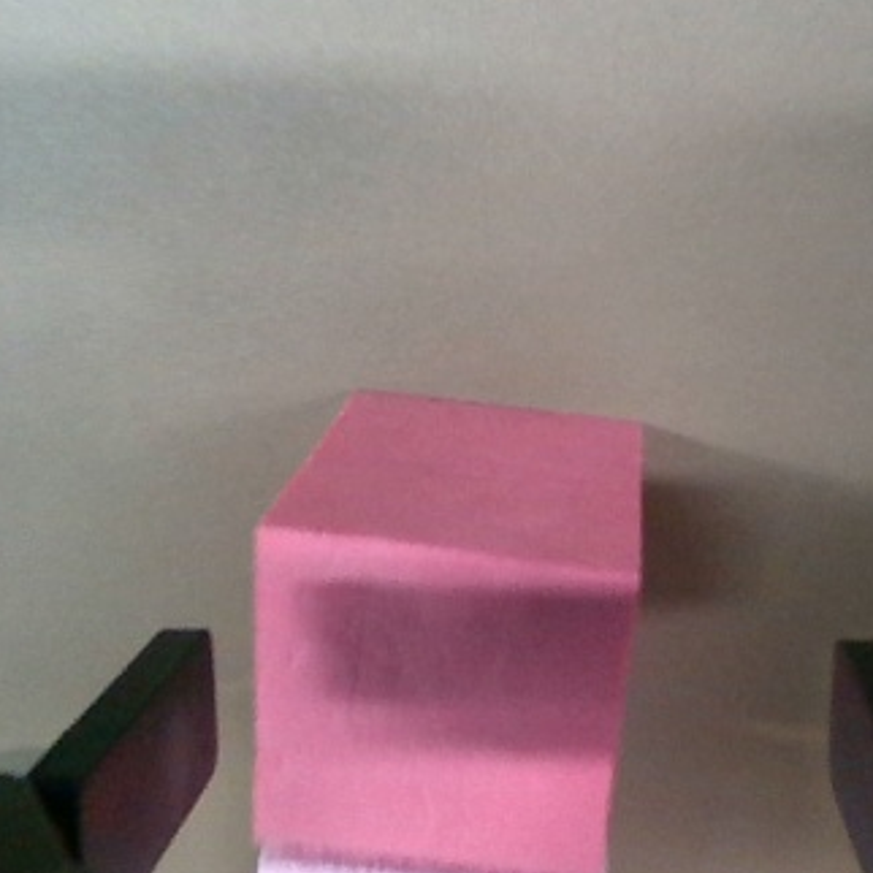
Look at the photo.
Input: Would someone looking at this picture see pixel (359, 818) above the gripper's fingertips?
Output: No
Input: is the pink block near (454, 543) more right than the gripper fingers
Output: No
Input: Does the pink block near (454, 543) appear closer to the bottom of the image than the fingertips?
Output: No
